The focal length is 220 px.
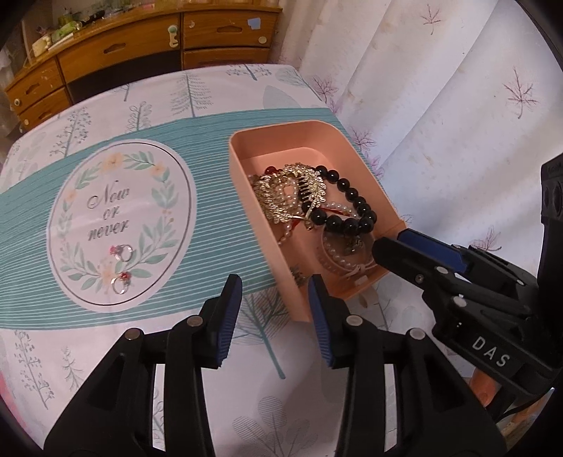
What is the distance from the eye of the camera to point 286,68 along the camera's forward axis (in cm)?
36.2

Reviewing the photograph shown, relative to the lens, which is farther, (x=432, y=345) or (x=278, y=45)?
(x=278, y=45)

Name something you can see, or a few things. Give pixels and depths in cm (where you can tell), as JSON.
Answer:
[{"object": "wooden drawer desk", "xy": [140, 53]}, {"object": "white leaf-print curtain", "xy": [440, 88]}, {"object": "pink open box", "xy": [246, 197], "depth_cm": 18.8}, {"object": "gold hair comb", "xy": [281, 197], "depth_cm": 20.8}, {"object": "table", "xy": [111, 337], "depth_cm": 13.3}, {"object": "black bead bracelet", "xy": [352, 207]}]

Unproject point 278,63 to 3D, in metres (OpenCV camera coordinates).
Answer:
(0.007, -0.583, 0.645)

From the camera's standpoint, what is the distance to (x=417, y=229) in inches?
14.42

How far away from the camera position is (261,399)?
14.2 cm

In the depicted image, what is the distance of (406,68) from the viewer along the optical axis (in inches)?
10.48

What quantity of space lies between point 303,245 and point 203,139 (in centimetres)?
17.4

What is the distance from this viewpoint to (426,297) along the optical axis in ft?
0.29

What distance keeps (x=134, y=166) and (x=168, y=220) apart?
9.0 cm

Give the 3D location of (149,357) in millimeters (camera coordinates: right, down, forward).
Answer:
(-50, 53, 61)

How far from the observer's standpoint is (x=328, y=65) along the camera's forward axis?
0.47m

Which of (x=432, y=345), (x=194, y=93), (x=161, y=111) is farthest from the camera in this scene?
(x=194, y=93)

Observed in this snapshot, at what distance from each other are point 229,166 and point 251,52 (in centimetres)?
74.1

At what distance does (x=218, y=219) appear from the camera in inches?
8.04

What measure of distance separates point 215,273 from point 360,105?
44.1cm

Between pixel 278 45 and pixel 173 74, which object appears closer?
pixel 173 74

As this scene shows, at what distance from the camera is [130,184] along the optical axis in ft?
0.65
